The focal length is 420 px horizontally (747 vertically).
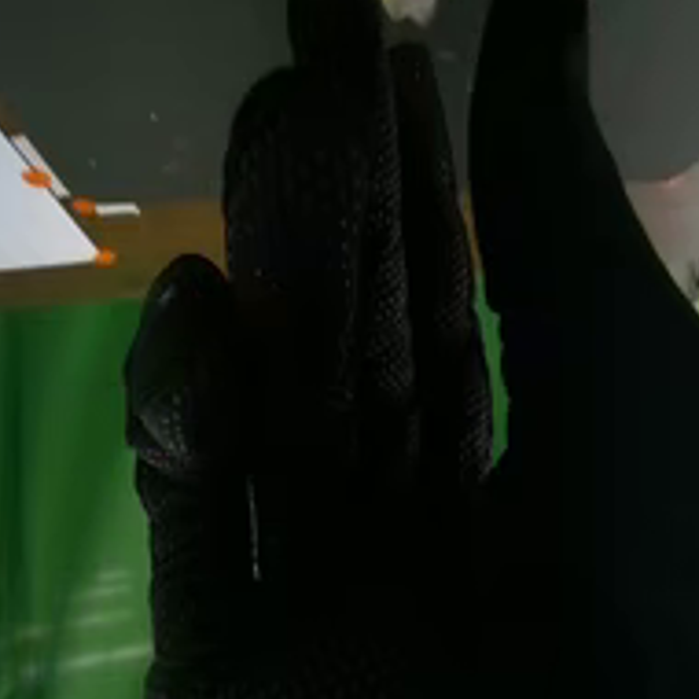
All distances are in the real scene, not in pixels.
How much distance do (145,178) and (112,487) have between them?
3.773 feet

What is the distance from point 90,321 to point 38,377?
157 millimetres

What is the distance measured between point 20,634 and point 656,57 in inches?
57.69

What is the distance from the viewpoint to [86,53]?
16.5cm

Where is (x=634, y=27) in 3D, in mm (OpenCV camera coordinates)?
(131, -83, 186)

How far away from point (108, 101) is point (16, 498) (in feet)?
4.198

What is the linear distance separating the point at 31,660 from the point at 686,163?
1.471m

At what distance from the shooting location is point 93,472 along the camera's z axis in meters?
1.188

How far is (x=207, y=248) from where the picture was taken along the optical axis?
315 millimetres

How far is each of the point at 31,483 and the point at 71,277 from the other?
1088 millimetres

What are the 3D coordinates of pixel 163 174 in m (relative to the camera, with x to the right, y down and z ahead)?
(-0.107, -0.057, 0.236)

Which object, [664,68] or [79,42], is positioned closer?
[79,42]

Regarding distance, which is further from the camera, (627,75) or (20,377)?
(20,377)

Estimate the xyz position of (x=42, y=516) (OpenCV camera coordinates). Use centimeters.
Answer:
(-85.0, 26.0, 115.0)

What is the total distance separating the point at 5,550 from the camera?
3.672 ft

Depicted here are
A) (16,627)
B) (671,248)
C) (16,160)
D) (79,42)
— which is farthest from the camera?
(16,627)

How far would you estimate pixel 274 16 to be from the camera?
0.164 meters

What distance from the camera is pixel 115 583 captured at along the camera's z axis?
1.189 meters

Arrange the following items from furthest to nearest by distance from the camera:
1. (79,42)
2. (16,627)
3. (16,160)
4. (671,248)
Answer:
(16,627), (671,248), (16,160), (79,42)

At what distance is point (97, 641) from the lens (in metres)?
1.170

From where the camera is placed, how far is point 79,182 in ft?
0.753

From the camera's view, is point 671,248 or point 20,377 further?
point 20,377

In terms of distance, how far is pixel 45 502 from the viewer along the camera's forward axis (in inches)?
45.51
